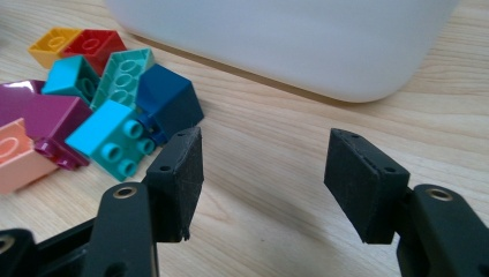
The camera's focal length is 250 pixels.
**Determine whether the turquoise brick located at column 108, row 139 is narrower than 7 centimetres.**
Yes.

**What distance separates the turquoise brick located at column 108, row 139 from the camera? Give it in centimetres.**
The camera is separated from the turquoise brick located at column 108, row 139 by 12 centimetres.

